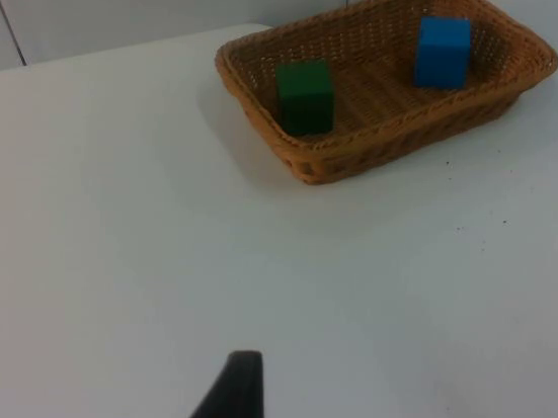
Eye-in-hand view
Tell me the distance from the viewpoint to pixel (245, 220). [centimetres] 54.9 centimetres
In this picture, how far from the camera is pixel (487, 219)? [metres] 0.538 metres
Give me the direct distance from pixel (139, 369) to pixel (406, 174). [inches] 11.6 inches
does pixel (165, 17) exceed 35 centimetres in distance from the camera yes
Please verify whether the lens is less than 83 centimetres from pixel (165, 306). yes
